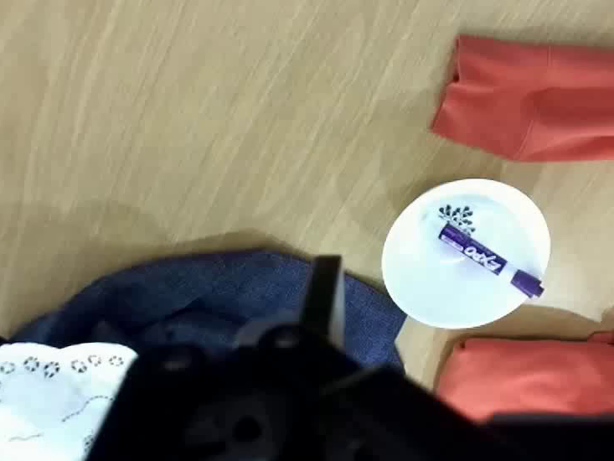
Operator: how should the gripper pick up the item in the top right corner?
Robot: pinch a fold of the soft red fabric and lift it slowly so it doesn't slip out.
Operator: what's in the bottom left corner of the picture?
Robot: it's a white cloth with a scalloped edge and little cut-out flower patterns.
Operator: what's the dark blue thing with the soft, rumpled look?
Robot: it's a piece of dark blue fabric, maybe a garment.
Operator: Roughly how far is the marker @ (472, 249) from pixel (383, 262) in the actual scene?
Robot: Approximately 8.1 cm
